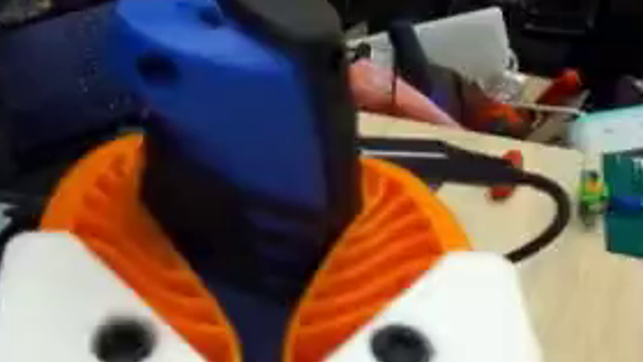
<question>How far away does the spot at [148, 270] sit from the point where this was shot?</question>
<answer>15.6 cm</answer>
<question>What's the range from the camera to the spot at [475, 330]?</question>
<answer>14.8 cm</answer>
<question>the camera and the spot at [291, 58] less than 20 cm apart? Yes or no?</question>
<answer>yes</answer>
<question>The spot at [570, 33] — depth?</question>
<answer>268.5 cm</answer>
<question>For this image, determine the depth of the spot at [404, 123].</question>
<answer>95.1 cm</answer>
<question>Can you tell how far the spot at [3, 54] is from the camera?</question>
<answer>106.9 cm</answer>
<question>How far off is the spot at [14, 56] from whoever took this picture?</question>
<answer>106.2 cm</answer>
